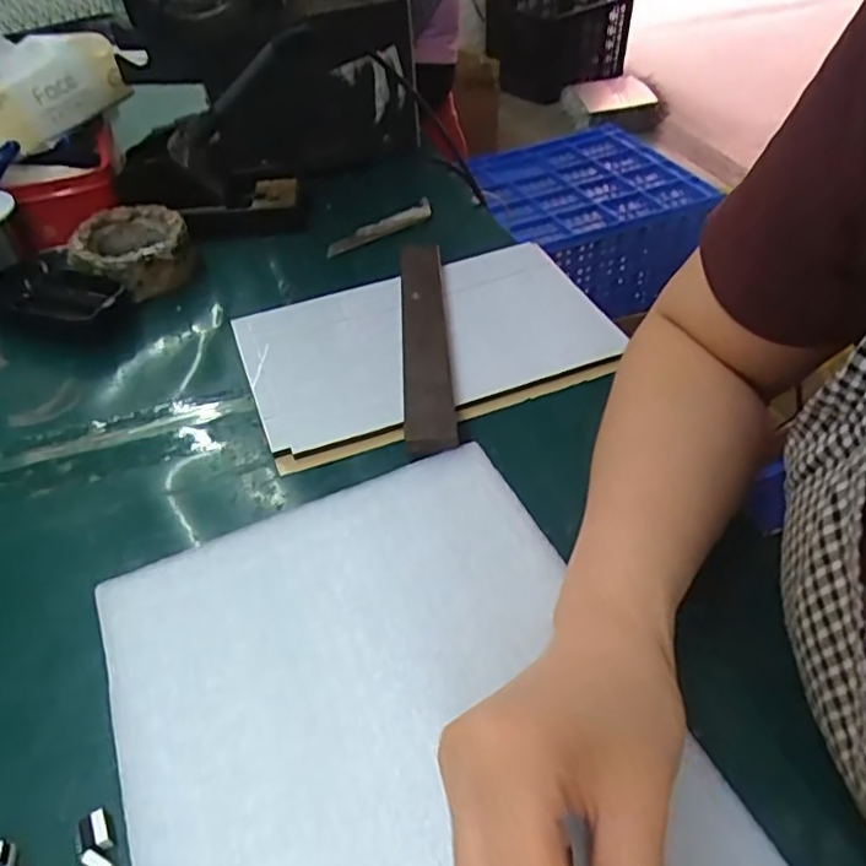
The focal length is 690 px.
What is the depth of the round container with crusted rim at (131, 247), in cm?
54.2
